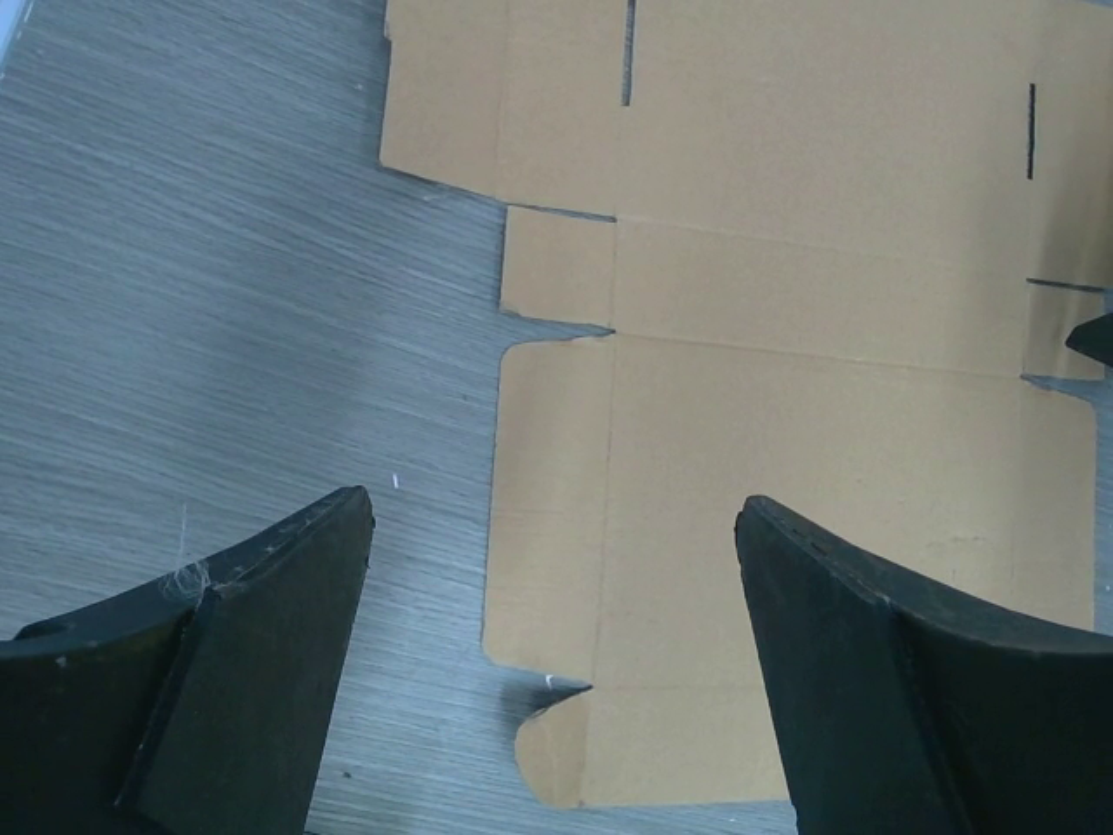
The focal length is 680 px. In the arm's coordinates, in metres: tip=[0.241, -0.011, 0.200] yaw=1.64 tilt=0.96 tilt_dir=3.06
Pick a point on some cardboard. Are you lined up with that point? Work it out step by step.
Cardboard: at (818, 400)
Spot straight below the gripper: (471, 477)
Error right in the picture ≈ 0.189 m
Error up in the picture ≈ 0.042 m
Picture right, in the arm's axes = (cos(yaw), sin(yaw)) = (cos(1.64), sin(1.64)) = (-0.069, 0.998)
Picture up, in the arm's axes = (-sin(yaw), cos(yaw)) = (-0.998, -0.069)
Move = error right · picture right + error up · picture up = 0.189 · (-0.069, 0.998) + 0.042 · (-0.998, -0.069) = (-0.055, 0.186) m
New position = tip + move = (0.241, -0.011) + (-0.055, 0.186) = (0.186, 0.175) m
Distance to move = √((-0.055)² + 0.186²) = 0.194 m
Lined up (within 0.02 m)? 0.194 ≥ 0.02, so no
